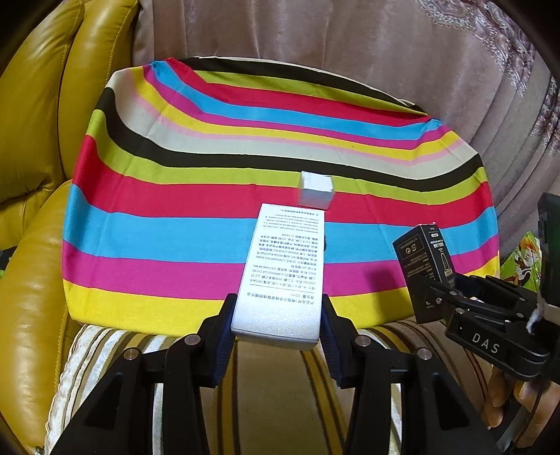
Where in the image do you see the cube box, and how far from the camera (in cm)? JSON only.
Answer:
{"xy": [316, 191], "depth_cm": 27.5}

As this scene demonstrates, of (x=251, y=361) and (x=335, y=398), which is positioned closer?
(x=335, y=398)

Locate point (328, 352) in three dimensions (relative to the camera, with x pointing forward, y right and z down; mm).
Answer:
(82, 23, 48)

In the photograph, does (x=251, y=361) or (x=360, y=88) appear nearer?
(x=251, y=361)

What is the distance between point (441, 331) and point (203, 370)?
23.1cm

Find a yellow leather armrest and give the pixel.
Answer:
(32, 210)

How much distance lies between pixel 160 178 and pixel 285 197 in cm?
19.2

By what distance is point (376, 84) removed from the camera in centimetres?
49.0

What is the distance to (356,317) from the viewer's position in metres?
0.213

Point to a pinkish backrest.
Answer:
[350,39]

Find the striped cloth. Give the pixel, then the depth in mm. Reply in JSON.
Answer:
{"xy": [175, 196], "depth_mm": 271}

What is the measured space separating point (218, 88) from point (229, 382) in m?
0.605

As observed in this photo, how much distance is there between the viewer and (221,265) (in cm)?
22.5

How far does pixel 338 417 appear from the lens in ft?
0.330

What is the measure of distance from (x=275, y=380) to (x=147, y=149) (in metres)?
0.365

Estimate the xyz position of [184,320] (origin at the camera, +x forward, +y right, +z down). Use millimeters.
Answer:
(183, -88, 75)

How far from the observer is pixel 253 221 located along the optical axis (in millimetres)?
268

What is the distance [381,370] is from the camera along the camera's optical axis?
5.6cm

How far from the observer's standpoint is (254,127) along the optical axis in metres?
0.432

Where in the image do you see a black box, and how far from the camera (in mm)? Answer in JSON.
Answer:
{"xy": [425, 266], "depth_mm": 146}

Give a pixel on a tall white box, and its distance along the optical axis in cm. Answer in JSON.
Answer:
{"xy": [284, 270], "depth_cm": 10.8}

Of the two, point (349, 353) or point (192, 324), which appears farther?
point (192, 324)

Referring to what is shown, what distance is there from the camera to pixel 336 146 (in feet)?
1.453
